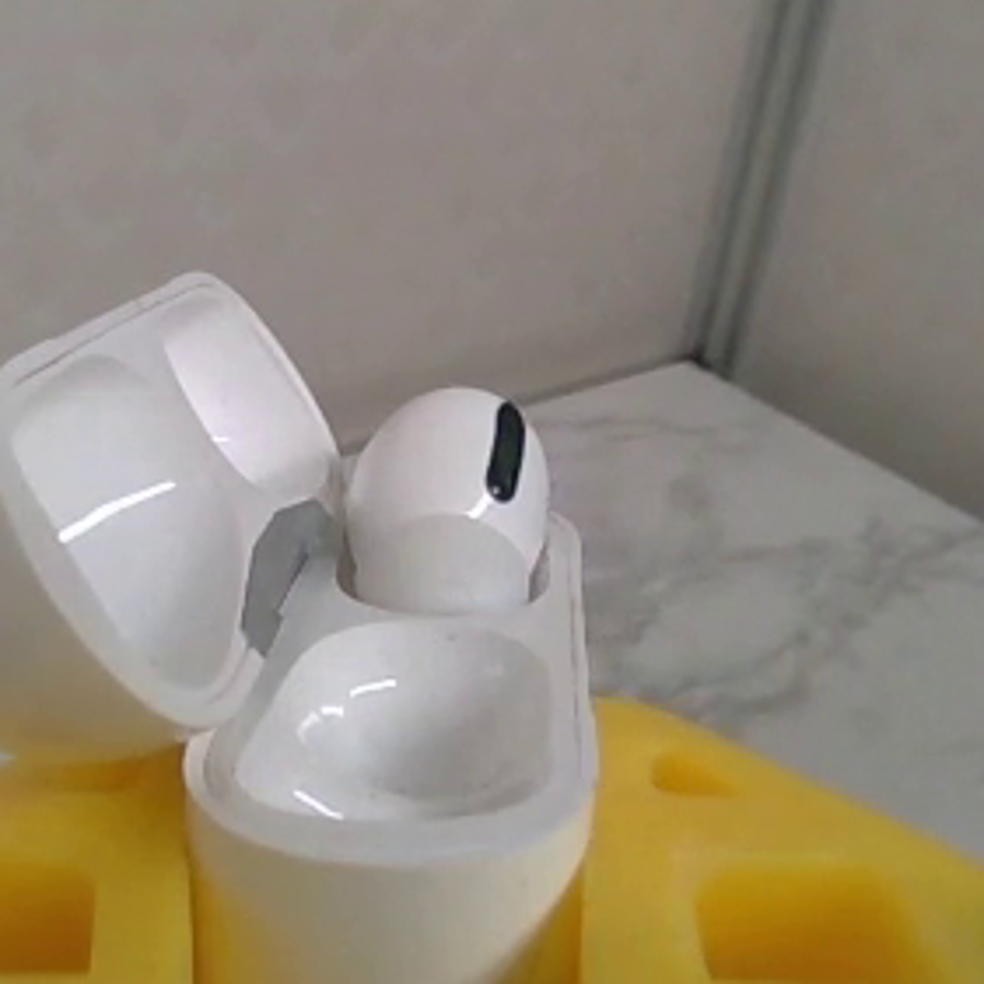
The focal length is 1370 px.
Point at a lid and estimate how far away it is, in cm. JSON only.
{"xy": [78, 541], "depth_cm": 6.7}
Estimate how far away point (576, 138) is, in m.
0.809
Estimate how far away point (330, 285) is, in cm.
73.7
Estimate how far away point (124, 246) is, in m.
0.640
